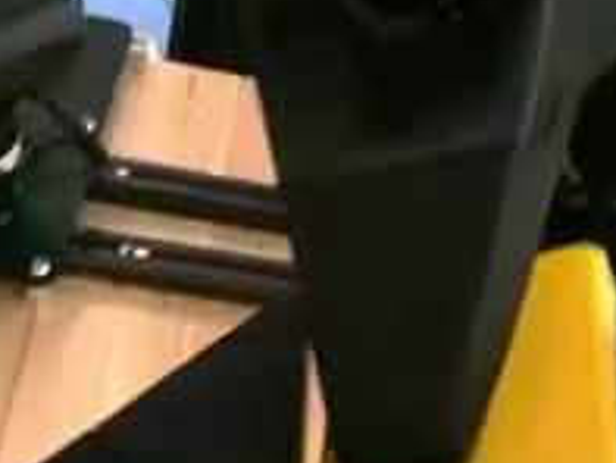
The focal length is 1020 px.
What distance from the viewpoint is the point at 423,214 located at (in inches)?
4.15

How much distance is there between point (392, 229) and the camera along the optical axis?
106 millimetres

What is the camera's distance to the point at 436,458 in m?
0.099

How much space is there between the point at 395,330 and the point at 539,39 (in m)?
0.036

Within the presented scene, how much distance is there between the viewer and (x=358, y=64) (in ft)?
0.393

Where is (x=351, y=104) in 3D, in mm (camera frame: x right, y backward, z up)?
(5, -116, 15)

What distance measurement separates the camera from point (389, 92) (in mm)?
115

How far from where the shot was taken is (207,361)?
0.301 ft

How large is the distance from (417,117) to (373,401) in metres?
0.031

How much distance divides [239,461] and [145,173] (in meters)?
0.512

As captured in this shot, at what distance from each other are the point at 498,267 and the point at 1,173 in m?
0.454

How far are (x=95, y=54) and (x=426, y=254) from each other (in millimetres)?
561

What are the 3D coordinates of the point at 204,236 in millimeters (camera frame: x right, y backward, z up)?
(-55, -574, -2)

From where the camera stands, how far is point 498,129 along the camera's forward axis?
0.105 metres

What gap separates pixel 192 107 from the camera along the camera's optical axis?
0.645 meters

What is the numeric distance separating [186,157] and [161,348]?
134 millimetres

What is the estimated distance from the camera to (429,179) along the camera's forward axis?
10.6cm

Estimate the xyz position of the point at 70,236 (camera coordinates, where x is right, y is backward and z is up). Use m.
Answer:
(-0.122, -0.542, -0.001)
